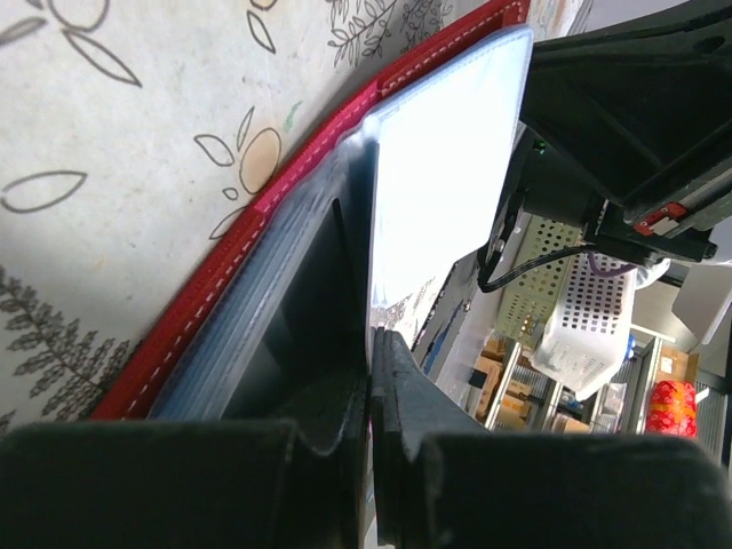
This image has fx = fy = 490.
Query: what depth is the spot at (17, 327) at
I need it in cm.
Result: 5.9 cm
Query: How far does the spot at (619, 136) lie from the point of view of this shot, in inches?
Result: 7.6 in
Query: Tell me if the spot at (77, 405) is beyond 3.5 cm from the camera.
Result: Yes
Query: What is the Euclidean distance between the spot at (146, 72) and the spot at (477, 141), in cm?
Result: 11.2 cm
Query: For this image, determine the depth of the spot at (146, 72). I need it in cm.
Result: 6.4 cm
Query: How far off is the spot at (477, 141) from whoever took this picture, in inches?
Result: 6.1 in
